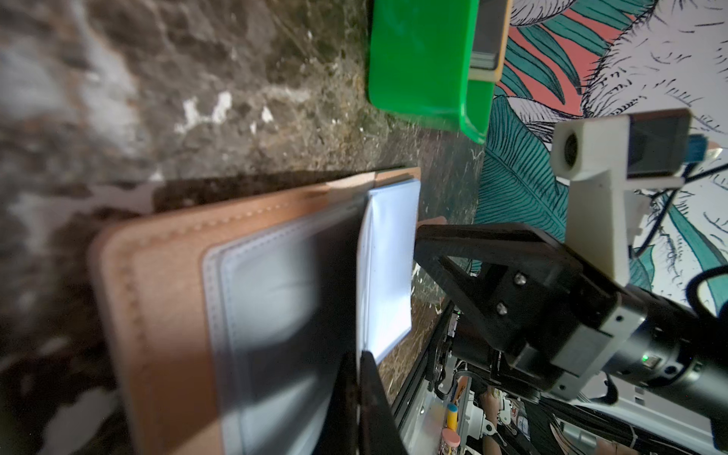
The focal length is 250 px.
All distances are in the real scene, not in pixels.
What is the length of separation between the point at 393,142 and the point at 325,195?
2.79 inches

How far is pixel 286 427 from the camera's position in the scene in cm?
8.2

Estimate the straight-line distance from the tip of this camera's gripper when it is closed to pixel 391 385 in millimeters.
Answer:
145

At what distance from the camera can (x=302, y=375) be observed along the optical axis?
86 millimetres

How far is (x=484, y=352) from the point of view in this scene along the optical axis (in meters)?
0.368

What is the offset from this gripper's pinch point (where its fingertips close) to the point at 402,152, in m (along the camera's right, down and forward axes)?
(0.028, -0.089, 0.060)

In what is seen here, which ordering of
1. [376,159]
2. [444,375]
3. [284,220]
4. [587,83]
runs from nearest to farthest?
[284,220], [376,159], [444,375], [587,83]

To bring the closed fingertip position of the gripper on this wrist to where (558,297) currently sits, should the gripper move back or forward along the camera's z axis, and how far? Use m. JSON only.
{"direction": "forward", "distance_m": 0.051}

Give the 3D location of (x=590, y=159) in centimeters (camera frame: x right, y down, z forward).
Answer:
(12.2, -2.9, 13.3)

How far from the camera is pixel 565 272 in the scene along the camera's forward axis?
140 mm

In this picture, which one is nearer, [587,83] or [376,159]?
[376,159]

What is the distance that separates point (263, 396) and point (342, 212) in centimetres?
5.9

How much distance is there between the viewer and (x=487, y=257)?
0.156 metres

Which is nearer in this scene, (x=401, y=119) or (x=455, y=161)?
(x=401, y=119)

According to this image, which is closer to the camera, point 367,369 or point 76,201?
point 76,201

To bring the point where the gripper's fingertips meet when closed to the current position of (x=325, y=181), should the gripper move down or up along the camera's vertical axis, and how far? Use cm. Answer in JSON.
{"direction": "up", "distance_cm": 6.4}

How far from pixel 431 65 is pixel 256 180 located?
6.6cm

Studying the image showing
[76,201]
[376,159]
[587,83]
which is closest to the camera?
[76,201]

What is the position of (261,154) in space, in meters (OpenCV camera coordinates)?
(-0.026, -0.016, 0.069)

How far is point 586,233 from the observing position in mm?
153

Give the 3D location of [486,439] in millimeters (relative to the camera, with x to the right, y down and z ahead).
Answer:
(554, 877, 1088)

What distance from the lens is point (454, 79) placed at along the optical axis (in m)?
0.080

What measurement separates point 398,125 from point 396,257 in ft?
0.228

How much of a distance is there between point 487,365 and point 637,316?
0.981ft

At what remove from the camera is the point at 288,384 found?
0.264 feet

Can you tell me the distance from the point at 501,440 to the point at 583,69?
1.269 metres

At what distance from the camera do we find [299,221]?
0.076 meters
